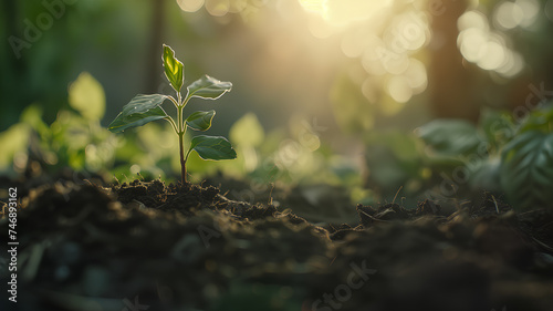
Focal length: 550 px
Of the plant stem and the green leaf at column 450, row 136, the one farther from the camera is the green leaf.
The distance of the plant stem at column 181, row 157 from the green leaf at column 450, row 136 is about 40.6 centimetres.
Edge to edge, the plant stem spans 0.3 centimetres.
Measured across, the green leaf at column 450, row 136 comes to 4.6 centimetres.
